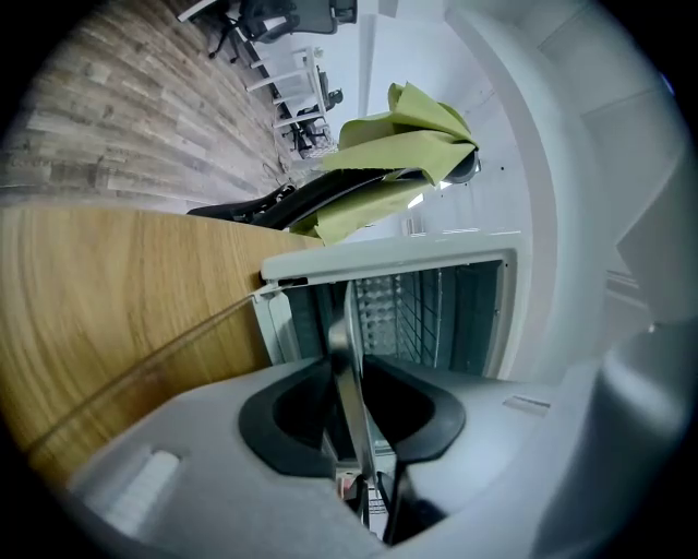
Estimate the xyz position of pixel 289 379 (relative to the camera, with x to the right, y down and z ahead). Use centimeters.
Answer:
(-2.7, 4.7, 6.8)

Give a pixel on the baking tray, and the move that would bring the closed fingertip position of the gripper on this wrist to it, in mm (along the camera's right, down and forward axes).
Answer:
(347, 361), offset (-8, -2, -16)

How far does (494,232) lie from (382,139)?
21.2cm

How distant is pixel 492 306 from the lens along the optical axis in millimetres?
146

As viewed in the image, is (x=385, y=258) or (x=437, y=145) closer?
(x=385, y=258)

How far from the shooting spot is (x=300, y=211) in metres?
0.264

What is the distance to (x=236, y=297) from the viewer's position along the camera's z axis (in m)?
0.126

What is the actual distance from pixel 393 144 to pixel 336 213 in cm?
19.3

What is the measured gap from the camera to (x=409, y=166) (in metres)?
0.181

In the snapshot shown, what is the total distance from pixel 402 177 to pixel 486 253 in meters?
0.309

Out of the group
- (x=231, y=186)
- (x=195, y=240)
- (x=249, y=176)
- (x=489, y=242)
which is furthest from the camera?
(x=249, y=176)

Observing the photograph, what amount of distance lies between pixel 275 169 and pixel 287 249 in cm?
237.2

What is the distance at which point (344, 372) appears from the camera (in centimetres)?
9.4

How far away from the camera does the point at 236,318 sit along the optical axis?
0.402ft

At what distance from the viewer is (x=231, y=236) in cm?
12.9

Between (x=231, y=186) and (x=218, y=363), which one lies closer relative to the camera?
(x=218, y=363)

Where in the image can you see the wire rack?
[436, 318]

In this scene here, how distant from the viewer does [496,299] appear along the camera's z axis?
140 mm

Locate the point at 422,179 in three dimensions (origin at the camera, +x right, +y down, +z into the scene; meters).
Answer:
(0.174, -0.229, 0.331)
